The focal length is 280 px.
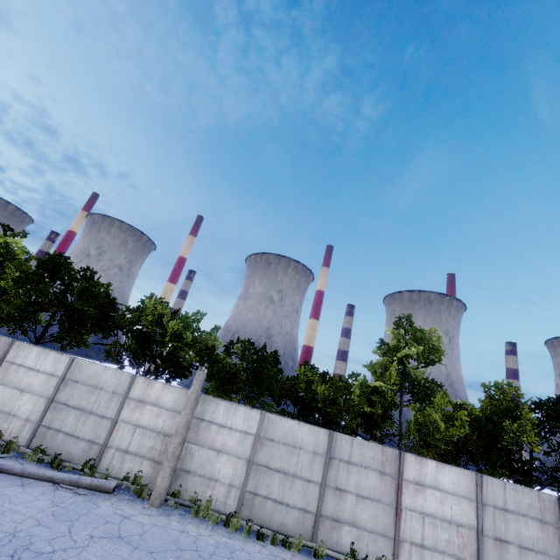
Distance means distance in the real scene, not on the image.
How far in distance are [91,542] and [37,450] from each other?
5.99 metres

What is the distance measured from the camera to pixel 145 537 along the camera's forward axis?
7871mm

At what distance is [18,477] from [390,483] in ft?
42.6

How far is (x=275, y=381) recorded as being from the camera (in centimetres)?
1622

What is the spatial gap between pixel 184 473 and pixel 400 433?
383 inches

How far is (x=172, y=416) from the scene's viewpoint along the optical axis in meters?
11.7

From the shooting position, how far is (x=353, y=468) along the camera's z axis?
36.3 ft

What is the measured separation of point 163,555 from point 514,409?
67.9ft

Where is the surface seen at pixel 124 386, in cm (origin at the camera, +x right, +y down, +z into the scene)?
(-675, 462, 1216)

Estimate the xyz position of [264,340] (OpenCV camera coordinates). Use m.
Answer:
(-4.22, 16.78, 77.25)

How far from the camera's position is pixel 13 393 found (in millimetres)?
12070

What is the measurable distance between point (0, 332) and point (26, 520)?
93260 millimetres

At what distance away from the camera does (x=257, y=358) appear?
16.1 metres

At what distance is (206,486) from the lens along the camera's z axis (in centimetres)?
1076

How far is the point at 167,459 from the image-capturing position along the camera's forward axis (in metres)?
10.1

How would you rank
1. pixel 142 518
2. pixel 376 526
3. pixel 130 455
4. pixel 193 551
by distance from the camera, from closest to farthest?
pixel 193 551
pixel 142 518
pixel 376 526
pixel 130 455

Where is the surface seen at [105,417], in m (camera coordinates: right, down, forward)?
(-7.30, 5.76, 11.70)

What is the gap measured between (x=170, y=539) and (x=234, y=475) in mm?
3112

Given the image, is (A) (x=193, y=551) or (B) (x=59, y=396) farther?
(B) (x=59, y=396)

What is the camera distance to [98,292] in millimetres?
19109

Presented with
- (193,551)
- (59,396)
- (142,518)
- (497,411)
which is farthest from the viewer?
(497,411)

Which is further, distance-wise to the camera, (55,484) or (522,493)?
(522,493)
